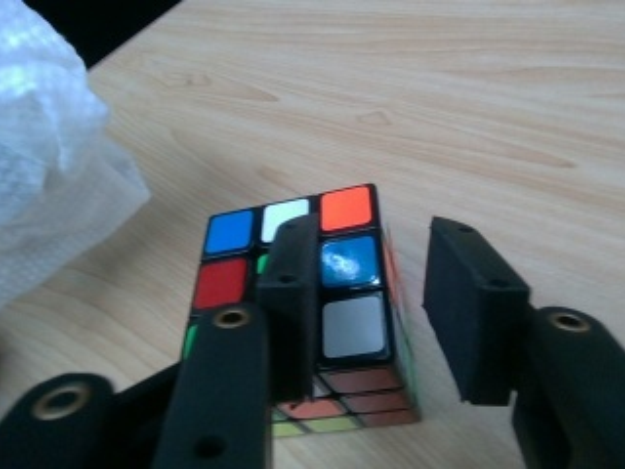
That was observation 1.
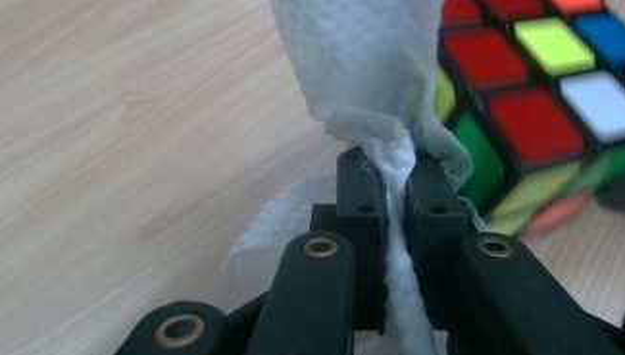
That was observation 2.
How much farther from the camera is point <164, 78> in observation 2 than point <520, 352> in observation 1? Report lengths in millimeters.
154

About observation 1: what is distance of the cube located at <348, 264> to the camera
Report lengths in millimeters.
97

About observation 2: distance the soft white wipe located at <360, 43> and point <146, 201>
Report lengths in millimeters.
144

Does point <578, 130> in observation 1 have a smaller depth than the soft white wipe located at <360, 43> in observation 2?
No

